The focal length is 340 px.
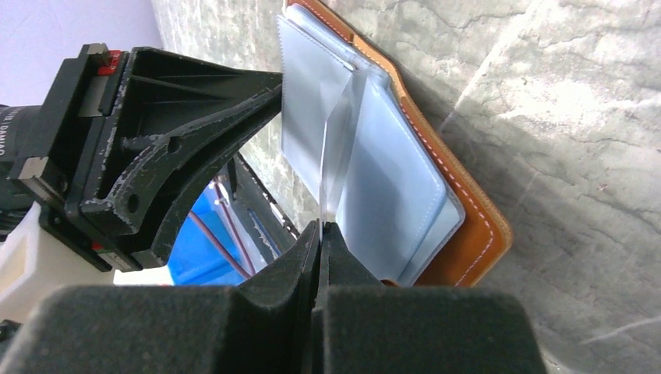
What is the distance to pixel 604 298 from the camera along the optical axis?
8.9cm

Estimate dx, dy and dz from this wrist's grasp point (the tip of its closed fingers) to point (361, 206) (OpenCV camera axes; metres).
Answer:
(0.017, -0.009, 0.005)

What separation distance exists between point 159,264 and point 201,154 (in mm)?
59

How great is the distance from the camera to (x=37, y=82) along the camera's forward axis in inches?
22.22

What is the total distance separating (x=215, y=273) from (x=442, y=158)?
555 millimetres

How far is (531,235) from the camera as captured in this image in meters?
0.10

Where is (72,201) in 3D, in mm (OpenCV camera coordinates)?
(-96, 6, 122)

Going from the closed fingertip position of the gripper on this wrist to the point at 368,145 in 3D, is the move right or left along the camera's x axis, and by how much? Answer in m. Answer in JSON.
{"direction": "right", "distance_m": 0.019}

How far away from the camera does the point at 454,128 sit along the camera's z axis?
0.11m

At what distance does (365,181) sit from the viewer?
0.15 metres

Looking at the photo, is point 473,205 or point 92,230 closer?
point 473,205

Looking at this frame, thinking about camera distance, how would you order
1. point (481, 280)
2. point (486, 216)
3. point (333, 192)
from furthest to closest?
point (333, 192) → point (481, 280) → point (486, 216)

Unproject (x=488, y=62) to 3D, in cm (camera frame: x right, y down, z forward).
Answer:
(4.3, -3.5, 9.6)

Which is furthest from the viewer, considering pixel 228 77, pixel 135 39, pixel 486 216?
pixel 135 39

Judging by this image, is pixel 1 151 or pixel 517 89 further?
pixel 1 151

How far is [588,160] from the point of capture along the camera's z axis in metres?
0.08

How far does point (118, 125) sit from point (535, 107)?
0.16 metres

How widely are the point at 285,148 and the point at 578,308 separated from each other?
0.16 metres

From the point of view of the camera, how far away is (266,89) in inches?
7.41

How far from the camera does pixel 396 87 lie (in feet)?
0.40

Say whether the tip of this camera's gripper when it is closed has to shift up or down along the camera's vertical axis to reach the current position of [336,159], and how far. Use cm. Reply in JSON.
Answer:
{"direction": "up", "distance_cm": 3.1}

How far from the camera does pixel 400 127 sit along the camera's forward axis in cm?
12.0

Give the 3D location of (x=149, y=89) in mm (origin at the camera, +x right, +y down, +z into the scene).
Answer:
(-94, -48, 168)

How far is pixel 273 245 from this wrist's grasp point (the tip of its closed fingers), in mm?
229

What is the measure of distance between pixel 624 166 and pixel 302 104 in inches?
5.28

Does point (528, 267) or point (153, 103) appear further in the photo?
point (153, 103)

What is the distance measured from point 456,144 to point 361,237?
2.56 inches
